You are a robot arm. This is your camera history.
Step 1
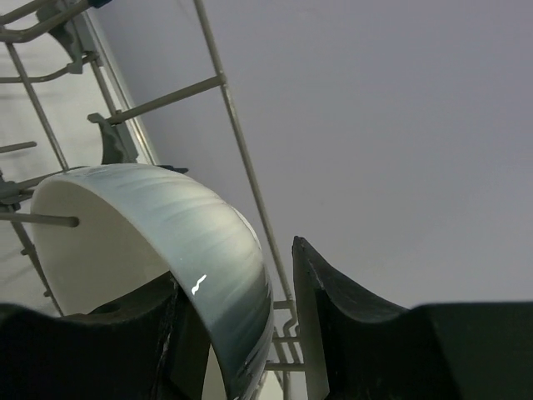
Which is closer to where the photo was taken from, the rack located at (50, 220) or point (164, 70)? The rack located at (50, 220)
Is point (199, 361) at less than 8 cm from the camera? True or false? False
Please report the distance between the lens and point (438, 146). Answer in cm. 32.3 cm
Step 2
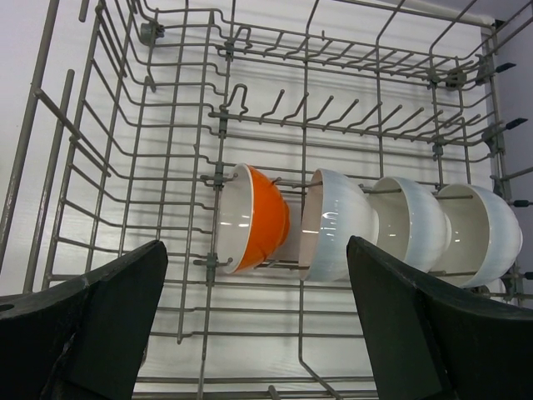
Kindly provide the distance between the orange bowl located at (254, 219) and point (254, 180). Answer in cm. 3.9 cm
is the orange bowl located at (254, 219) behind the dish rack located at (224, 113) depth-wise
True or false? False
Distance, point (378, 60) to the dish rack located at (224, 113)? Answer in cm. 25.1 cm
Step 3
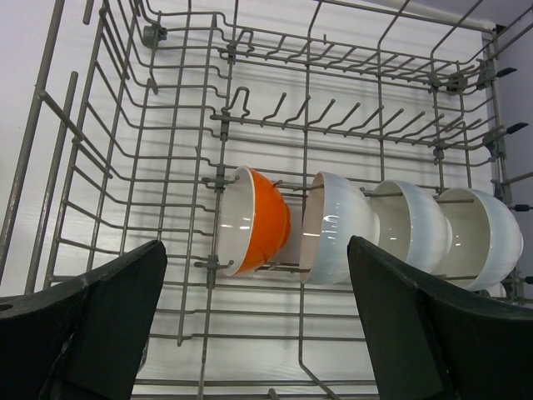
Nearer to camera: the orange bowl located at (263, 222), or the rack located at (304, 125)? The orange bowl
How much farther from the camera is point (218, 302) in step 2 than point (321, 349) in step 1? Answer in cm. 31.3 cm
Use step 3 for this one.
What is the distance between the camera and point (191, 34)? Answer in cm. 45.6 cm
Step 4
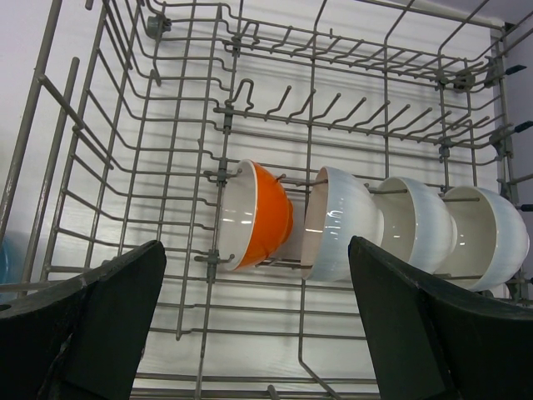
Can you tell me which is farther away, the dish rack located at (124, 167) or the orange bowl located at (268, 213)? The dish rack
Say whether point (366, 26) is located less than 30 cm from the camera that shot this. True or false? False
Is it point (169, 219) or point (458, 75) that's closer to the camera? Point (169, 219)
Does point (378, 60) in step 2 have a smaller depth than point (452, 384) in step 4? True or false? False
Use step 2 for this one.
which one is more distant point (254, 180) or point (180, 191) Point (180, 191)
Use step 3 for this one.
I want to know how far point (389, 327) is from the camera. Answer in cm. 10.0 cm
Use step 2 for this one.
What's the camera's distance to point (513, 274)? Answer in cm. 35.7 cm
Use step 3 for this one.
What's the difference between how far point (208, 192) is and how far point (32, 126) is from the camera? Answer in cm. 22.2 cm
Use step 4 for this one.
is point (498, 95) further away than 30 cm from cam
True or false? True
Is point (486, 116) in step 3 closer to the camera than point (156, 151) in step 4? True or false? False
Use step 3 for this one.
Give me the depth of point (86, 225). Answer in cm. 39.9 cm
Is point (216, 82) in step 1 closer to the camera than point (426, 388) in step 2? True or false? False
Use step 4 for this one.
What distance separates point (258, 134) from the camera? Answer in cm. 42.9 cm
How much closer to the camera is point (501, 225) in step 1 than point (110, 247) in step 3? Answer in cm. 5.0 cm
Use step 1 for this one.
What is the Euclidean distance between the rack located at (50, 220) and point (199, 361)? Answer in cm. 9.5 cm
